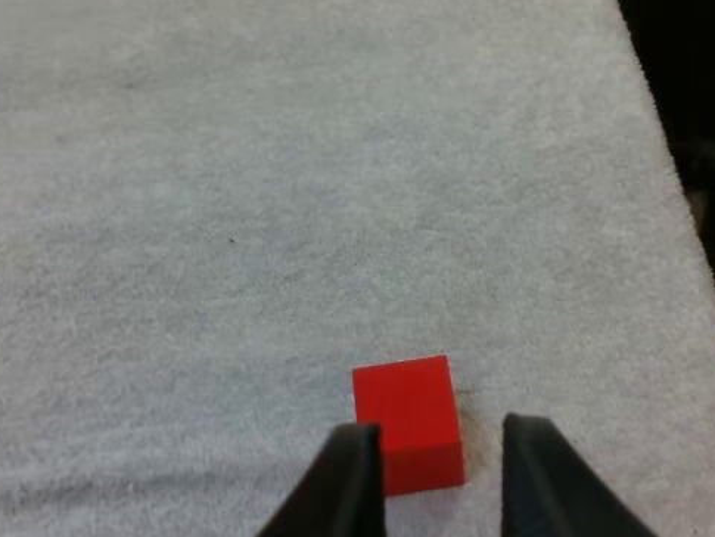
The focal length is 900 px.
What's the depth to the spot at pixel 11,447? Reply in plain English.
Roughly 41.0 cm from the viewpoint.
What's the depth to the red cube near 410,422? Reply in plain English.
Roughly 34.5 cm from the viewpoint.
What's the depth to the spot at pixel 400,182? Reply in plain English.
Roughly 47.9 cm from the viewpoint.
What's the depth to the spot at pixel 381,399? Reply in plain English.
Roughly 35.3 cm from the viewpoint.
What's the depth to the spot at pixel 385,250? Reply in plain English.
Roughly 45.1 cm from the viewpoint.
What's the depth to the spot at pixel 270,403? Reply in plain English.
Roughly 40.5 cm from the viewpoint.
